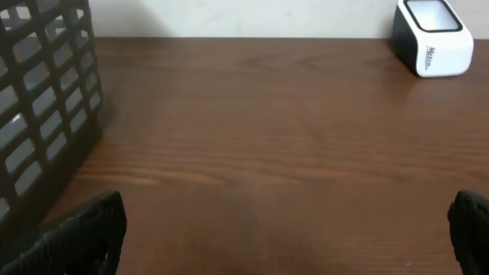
Robot, how far forward along the gripper's axis is the white barcode scanner from your fingertips, in inches? Digits only.
15.3

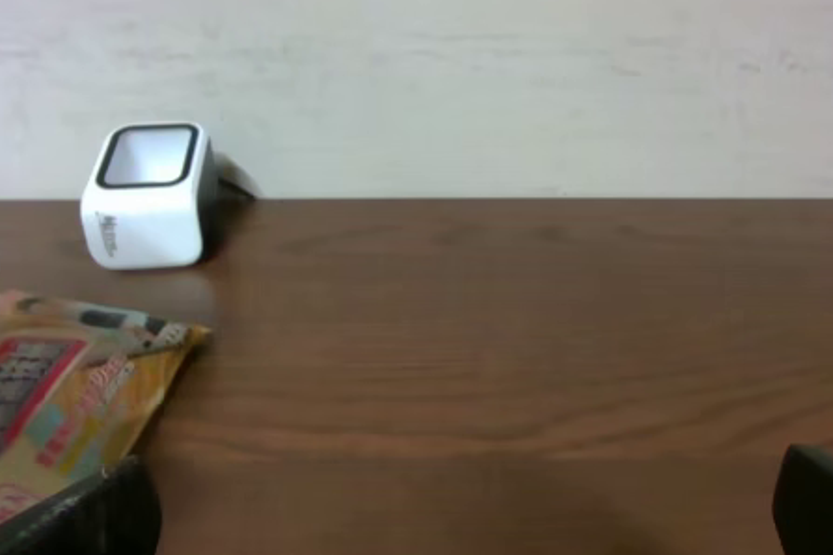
Robot, how far forward along the gripper's axis is the packet from your fingertips, in inches? Digits only.
7.3

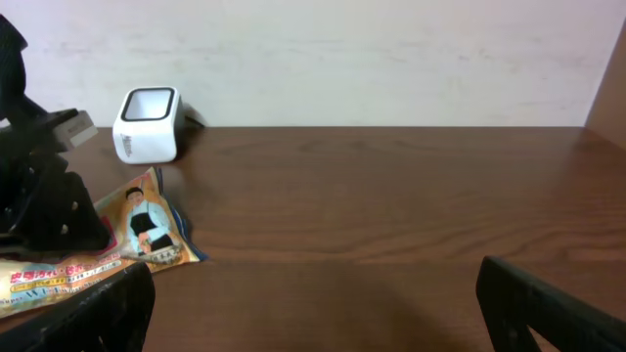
Robot, how far forward along the gripper's axis is the packet from your fingertips, in inches? Digits only.
7.4

